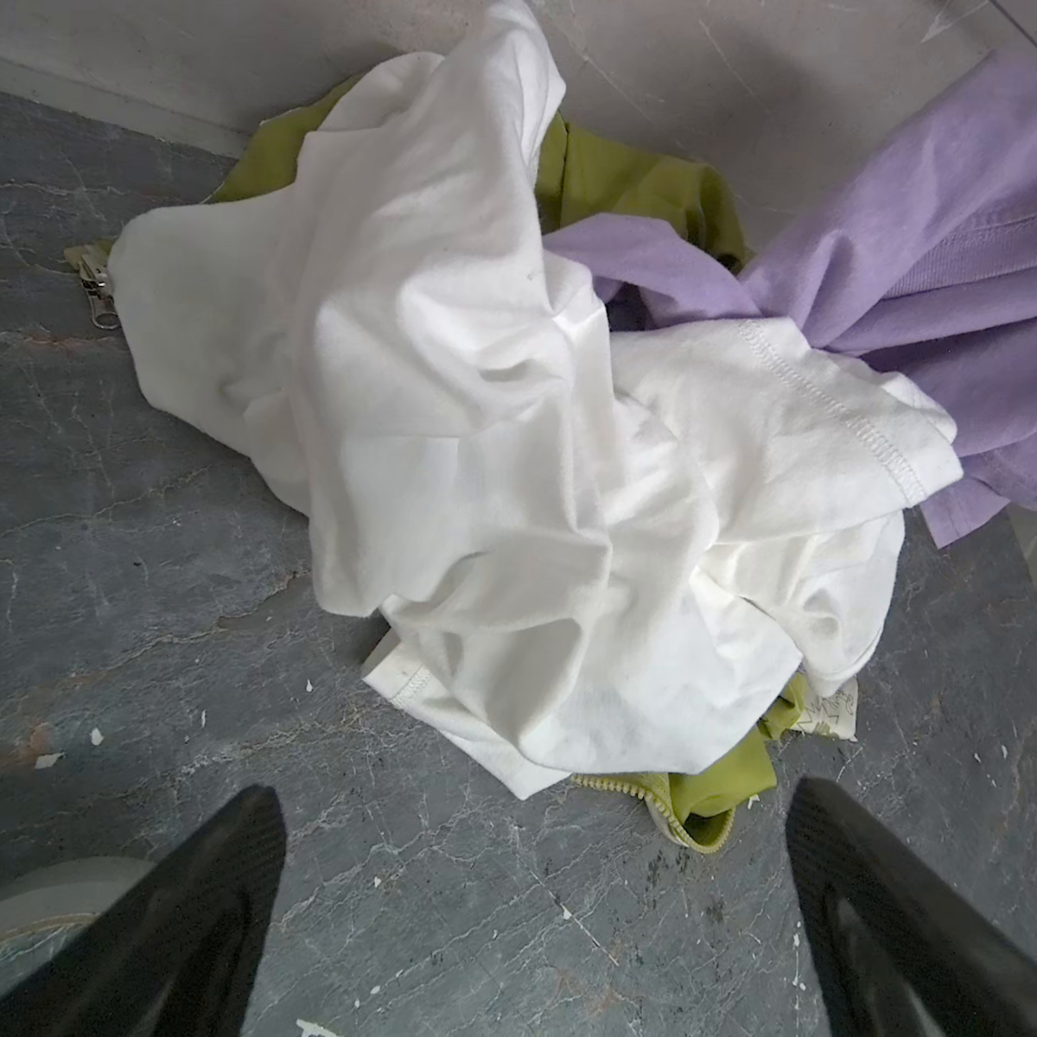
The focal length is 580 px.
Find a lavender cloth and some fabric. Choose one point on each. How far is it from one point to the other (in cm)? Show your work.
Lavender cloth: pixel (999, 264), depth ≈ 23.4 cm
Fabric: pixel (613, 527), depth ≈ 22.0 cm
Difference in the image plane ≈ 18.6 cm
Depth difference = 23.4 - 22.0 = 1.4 cm
Distance = √(difference in the image plane² + depth difference²) = √(18.6² + 1.4²) = 18.7 cm
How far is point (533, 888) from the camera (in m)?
0.271
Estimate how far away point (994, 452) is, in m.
0.258
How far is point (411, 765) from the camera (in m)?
0.261
